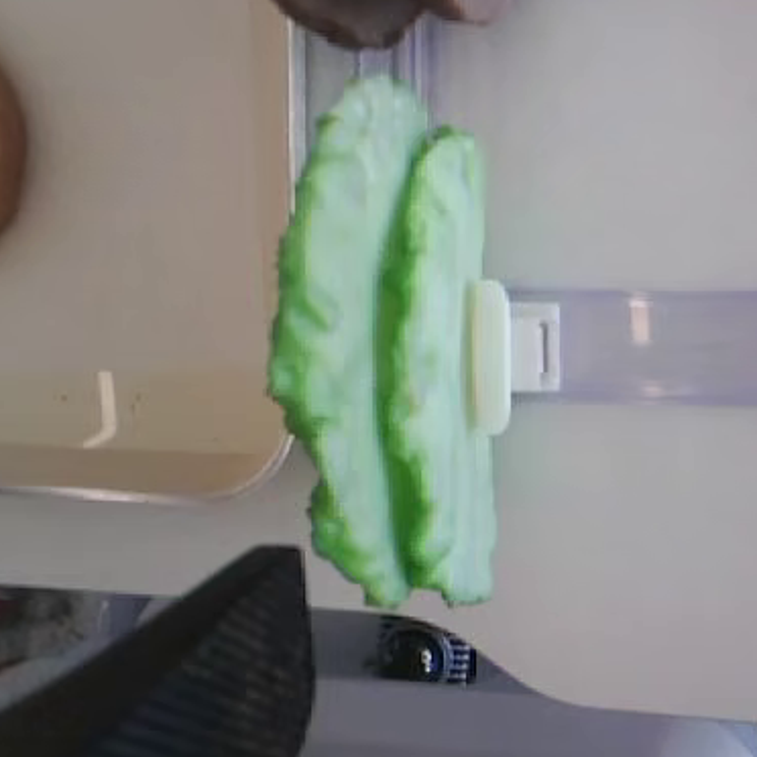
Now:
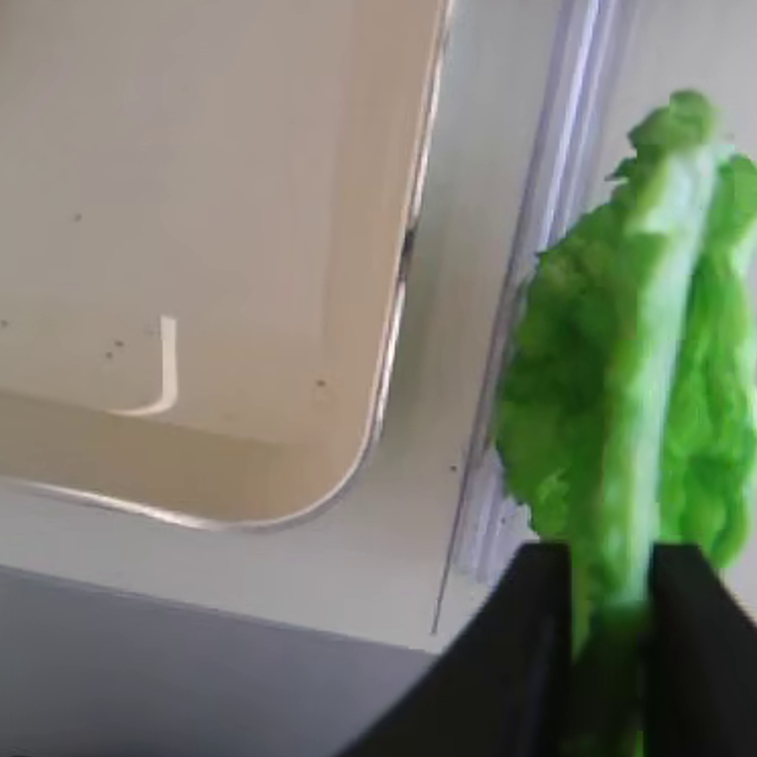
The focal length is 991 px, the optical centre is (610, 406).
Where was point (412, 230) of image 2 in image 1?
hidden
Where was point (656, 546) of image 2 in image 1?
moved
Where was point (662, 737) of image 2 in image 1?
on the gripper
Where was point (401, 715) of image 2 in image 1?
on the gripper
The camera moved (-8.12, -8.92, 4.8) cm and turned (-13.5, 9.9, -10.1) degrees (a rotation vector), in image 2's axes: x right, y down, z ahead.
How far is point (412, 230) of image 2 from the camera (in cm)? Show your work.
In image 1: hidden, so can't triangulate
Estimated depth ≈ 21.5 cm
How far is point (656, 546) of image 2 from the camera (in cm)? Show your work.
In image 1: it moved, so can't triangulate
Estimated depth ≈ 11.7 cm
